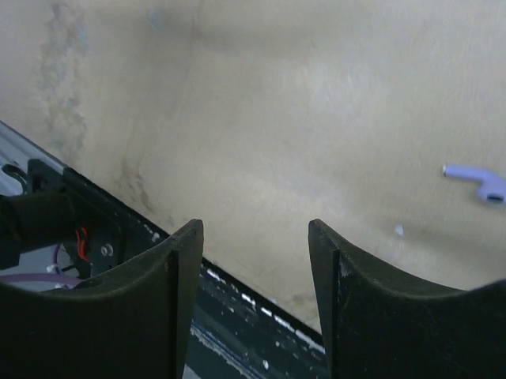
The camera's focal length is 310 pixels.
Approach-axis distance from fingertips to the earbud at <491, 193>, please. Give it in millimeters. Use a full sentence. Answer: For the fingertips to be even with the earbud at <491, 193>, the arm must advance 17 mm.
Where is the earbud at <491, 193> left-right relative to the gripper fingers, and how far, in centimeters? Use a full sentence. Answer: In the left-right direction, the earbud at <491, 193> is displaced from the claw by 12.0 cm right.
